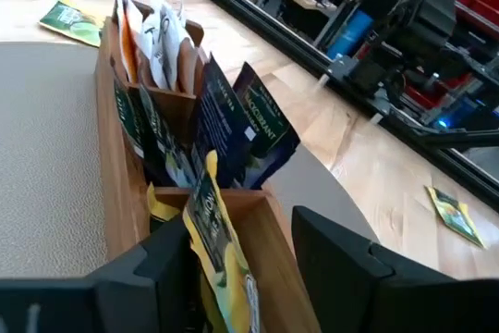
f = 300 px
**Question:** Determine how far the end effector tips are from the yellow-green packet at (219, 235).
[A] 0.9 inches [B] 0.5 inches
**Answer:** [A]

